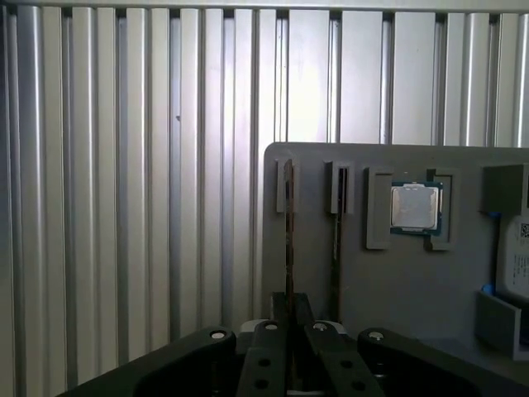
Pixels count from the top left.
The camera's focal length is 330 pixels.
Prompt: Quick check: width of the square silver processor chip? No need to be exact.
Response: 3 centimeters

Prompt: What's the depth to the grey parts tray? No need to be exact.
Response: 24 centimeters

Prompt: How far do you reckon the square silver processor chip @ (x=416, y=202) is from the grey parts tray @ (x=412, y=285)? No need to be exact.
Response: 6 centimeters

